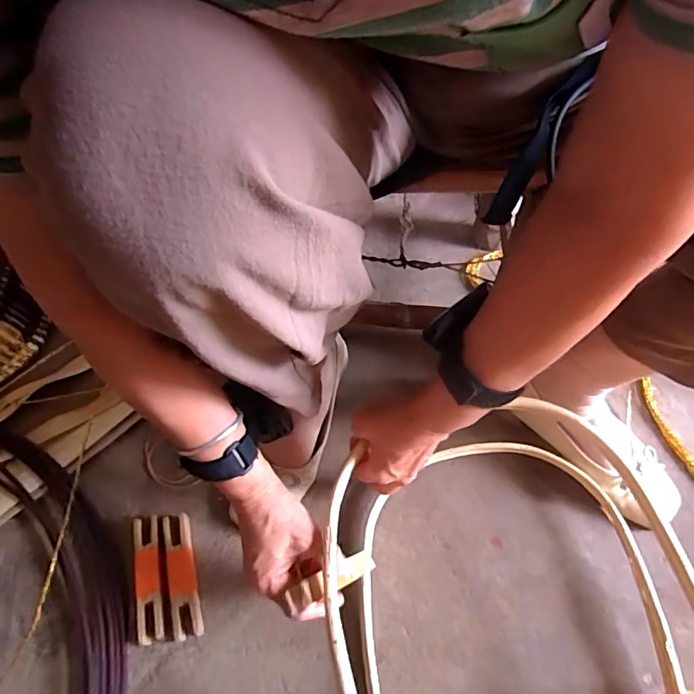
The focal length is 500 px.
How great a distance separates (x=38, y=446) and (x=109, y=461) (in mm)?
86

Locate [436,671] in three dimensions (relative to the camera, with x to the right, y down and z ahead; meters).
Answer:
(0.084, 0.302, 0.466)

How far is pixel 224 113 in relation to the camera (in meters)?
0.16

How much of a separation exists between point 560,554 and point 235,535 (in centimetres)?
34.8

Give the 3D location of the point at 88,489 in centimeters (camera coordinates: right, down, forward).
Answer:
(-29.3, 16.2, 58.5)

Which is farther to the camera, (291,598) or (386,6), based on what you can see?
(291,598)

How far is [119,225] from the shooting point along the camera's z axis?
16.9 cm

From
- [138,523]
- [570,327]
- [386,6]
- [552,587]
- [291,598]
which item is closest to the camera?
[386,6]

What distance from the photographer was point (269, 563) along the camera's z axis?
0.41 metres

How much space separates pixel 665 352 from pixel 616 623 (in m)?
0.27

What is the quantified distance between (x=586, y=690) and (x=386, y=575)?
0.20 metres

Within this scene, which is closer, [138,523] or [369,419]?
[369,419]

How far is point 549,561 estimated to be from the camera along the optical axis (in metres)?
0.51

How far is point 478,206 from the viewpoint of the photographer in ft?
2.49

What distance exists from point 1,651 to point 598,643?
0.58m

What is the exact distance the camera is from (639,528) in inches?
20.62

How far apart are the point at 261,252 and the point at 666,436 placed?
589mm

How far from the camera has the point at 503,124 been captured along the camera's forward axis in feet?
1.17

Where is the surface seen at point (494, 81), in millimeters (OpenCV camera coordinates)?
(96, -173, 314)

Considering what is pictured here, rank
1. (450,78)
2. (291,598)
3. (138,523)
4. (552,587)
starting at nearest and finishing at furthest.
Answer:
(450,78)
(291,598)
(552,587)
(138,523)

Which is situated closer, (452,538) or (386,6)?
(386,6)

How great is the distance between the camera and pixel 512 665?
0.46 m

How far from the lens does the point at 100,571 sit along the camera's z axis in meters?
0.54
